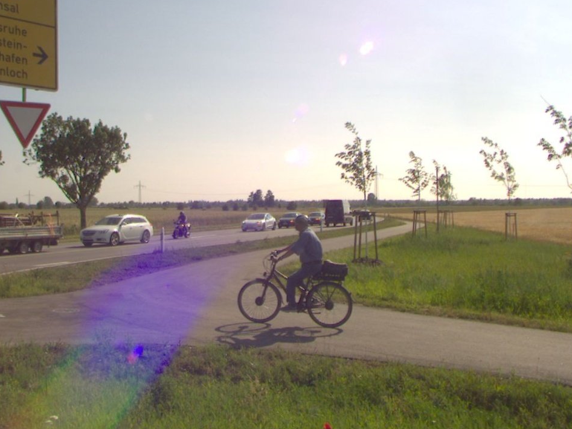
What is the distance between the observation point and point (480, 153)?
3844 centimetres

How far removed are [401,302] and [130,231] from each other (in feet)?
66.2

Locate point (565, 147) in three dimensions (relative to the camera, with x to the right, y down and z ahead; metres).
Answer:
(10.08, -2.37, 23.12)

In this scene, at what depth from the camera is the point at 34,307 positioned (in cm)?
997

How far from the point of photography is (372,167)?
21.1m

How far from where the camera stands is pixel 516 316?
36.6ft

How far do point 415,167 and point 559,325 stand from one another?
955 inches

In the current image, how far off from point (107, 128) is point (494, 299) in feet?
133

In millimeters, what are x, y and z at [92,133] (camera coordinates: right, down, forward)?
(-15664, -6256, 46225)

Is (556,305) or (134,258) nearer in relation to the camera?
(556,305)

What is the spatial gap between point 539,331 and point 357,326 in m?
2.99

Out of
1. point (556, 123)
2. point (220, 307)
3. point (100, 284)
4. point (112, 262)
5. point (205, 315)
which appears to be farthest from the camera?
point (556, 123)

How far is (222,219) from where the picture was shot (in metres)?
77.4

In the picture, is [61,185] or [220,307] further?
[61,185]

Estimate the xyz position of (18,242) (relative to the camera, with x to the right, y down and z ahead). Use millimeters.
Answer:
(-10868, 1103, 22925)

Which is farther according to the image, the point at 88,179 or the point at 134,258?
the point at 88,179

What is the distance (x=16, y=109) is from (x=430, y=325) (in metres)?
7.55

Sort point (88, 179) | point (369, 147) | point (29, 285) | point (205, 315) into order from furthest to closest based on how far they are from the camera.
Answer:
point (88, 179) > point (369, 147) > point (29, 285) > point (205, 315)

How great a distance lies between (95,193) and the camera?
1993 inches

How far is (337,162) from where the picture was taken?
72.5 feet

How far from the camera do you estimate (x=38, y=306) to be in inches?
397

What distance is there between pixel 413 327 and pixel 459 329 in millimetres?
728

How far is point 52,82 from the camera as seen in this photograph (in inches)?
375
